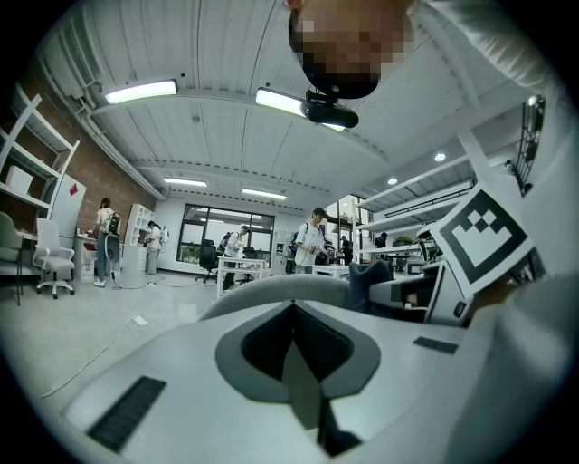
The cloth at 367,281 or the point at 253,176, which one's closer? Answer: I'd say the cloth at 367,281.
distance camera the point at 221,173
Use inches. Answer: The depth is 119.3 in.
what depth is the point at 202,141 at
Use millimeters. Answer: Roughly 2144 mm from the viewpoint.
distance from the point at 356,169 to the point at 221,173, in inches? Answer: Somewhere around 129.5 in.
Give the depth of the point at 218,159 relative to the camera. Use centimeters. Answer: It's roughly 273.9 cm from the lens.
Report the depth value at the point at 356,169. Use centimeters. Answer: Somewhere near 283.9 cm.
